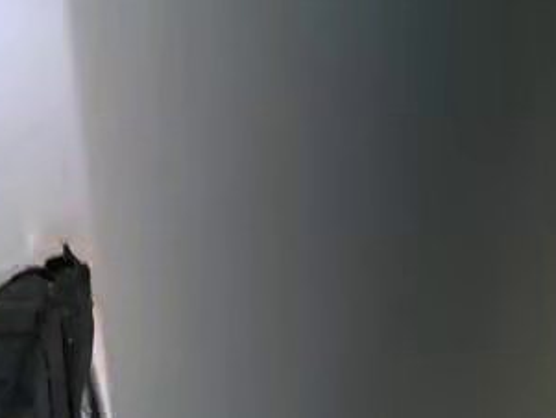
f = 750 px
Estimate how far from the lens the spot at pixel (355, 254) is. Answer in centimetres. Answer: 8.2
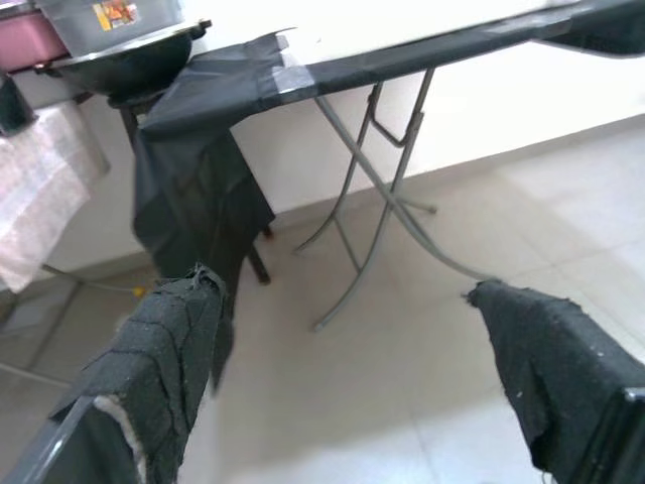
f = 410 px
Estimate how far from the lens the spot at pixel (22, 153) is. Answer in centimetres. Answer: 85.4
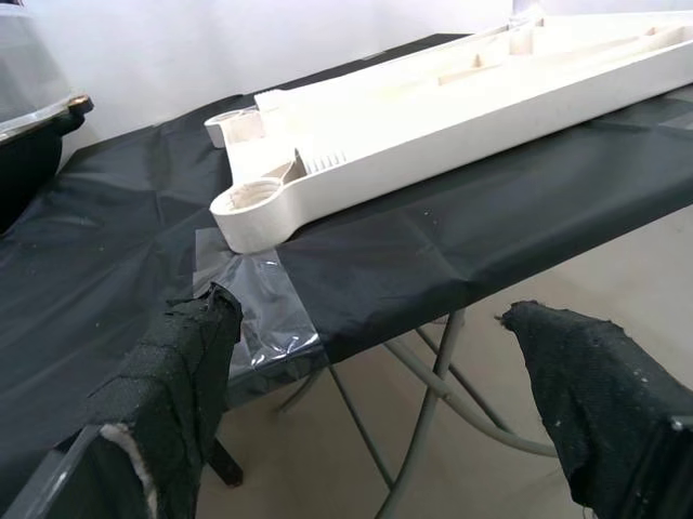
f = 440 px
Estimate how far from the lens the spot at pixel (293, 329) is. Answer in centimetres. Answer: 22.0
